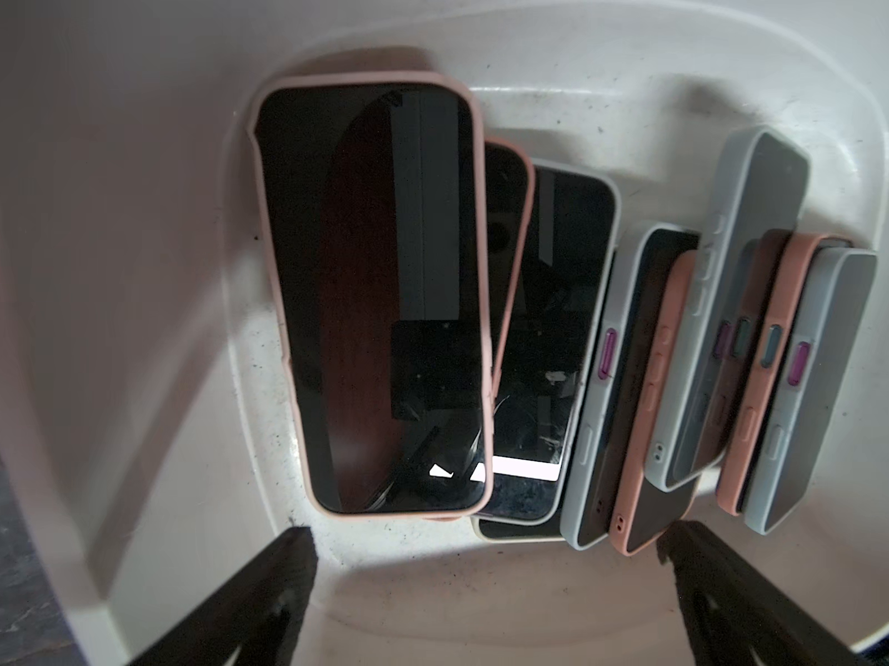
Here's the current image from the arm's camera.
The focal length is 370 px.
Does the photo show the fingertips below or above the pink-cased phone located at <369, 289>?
Below.
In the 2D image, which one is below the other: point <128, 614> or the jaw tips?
Point <128, 614>.
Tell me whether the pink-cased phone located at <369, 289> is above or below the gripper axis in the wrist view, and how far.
Up 0.041 m.
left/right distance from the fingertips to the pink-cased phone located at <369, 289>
Left 0.043 m.
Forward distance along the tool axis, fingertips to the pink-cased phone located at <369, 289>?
About 0.060 m.
